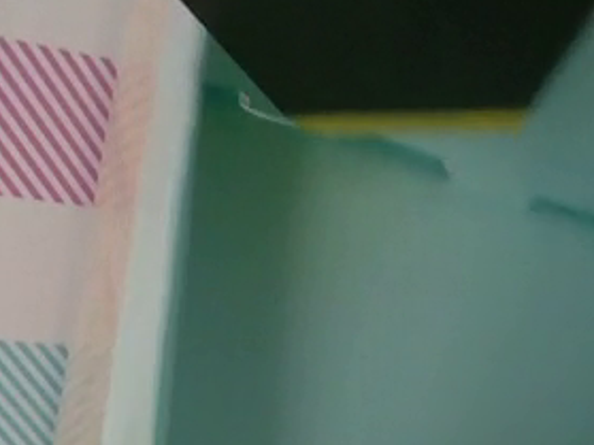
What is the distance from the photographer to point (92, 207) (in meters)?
0.50

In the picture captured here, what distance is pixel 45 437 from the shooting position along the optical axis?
506mm

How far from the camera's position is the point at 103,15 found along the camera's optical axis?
48.2 cm

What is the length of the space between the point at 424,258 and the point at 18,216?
1.187 feet

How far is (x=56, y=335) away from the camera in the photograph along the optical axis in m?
0.50

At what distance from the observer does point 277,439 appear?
0.457ft

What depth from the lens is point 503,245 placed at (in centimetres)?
17.6

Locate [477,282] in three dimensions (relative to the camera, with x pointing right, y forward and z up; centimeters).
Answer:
(3.4, 17.0, -1.2)

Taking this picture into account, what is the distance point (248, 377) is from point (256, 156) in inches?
1.66

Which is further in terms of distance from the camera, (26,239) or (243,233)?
(26,239)

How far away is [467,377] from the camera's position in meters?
0.16

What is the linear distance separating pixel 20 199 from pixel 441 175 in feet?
1.16

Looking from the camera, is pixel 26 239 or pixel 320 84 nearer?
pixel 320 84

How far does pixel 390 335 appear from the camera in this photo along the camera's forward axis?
157 millimetres

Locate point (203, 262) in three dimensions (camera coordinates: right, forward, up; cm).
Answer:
(-1.6, 14.6, -0.7)

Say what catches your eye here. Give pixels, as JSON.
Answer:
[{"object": "upright box wall", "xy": [124, 424]}]

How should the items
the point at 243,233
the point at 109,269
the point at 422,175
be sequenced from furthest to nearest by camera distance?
the point at 109,269 > the point at 422,175 > the point at 243,233

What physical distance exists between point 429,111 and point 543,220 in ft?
0.20
